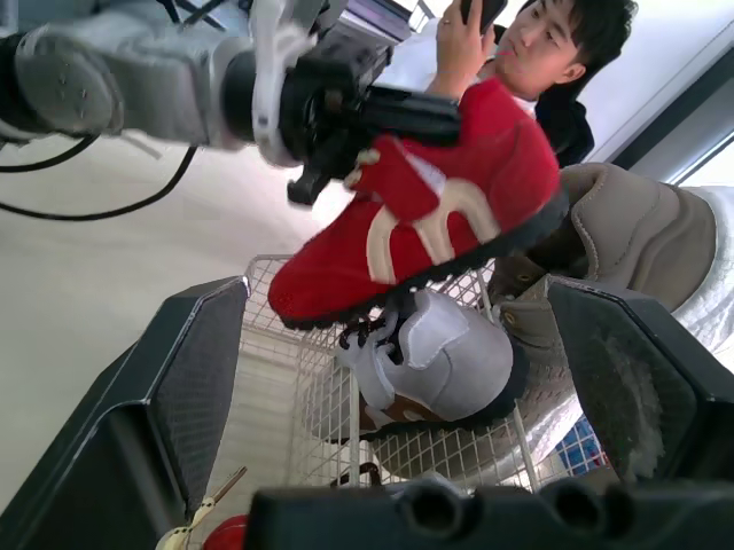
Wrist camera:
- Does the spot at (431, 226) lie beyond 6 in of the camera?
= Yes.
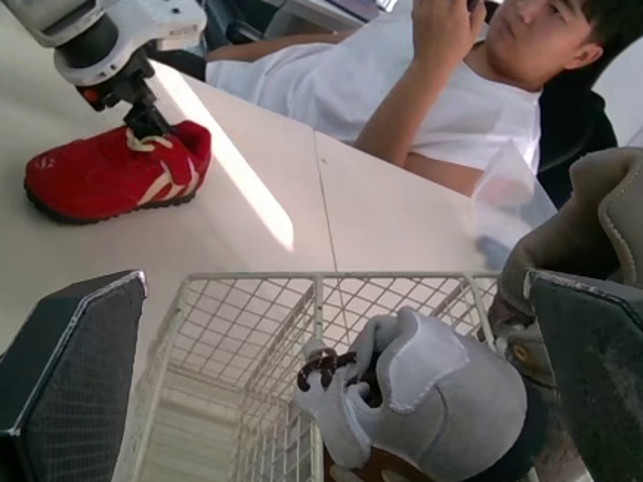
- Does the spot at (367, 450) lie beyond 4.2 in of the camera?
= Yes.
